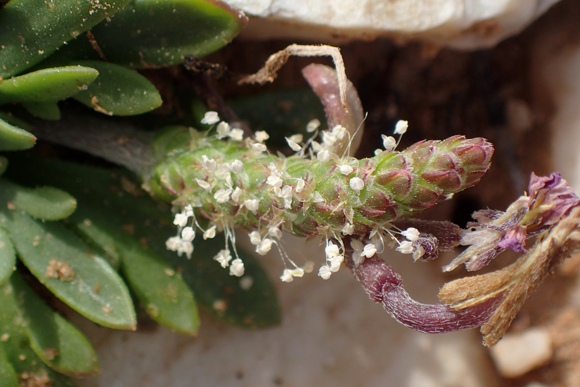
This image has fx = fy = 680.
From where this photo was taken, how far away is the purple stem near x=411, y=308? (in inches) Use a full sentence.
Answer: The purple stem near x=411, y=308 appears at a camera distance of 1.5 inches.
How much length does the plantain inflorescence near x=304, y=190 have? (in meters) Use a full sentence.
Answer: Taking its longest dimension, the plantain inflorescence near x=304, y=190 measures about 0.020 meters.
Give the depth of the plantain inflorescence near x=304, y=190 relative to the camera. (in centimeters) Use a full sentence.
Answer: Along the camera's viewing axis, the plantain inflorescence near x=304, y=190 is 4.0 centimeters out.
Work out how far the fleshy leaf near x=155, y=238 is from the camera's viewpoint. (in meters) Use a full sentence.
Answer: From where the picture was taken, the fleshy leaf near x=155, y=238 is about 0.051 meters away.
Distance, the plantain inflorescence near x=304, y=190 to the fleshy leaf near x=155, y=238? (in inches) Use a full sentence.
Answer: The actual distance between the plantain inflorescence near x=304, y=190 and the fleshy leaf near x=155, y=238 is close to 0.6 inches.
